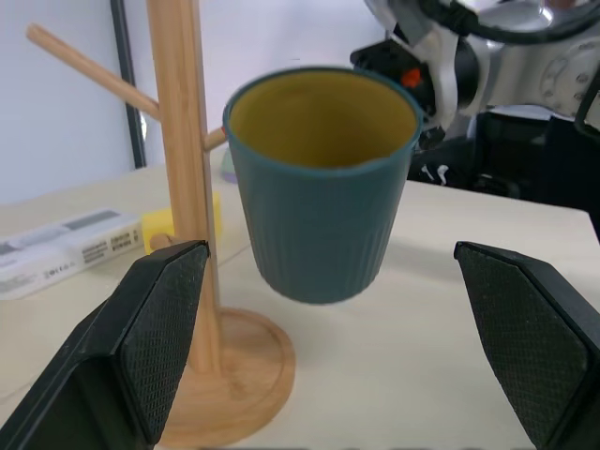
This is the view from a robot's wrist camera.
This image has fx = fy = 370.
Can you tell how far the point at 562,59 is from the camera?
A. 0.569 m
B. 0.360 m
C. 0.228 m
Answer:
C. 0.228 m
Let me check the distance from the point at 521,382 to the point at 573,312.
Answer:
0.018 m.
Now determine: the point at 505,54 or the point at 170,43, which is farther from the camera?
A. the point at 170,43
B. the point at 505,54
Answer:
B. the point at 505,54
The point at 573,312 — depth?
A. 0.035 m
B. 0.062 m
Answer:
B. 0.062 m
Which is the more faraway one, the point at 595,127 or the point at 521,382?
A. the point at 595,127
B. the point at 521,382
Answer:
A. the point at 595,127
how far apart the point at 581,44 and the point at 505,54
A. 0.026 m
B. 0.042 m
Answer:
B. 0.042 m
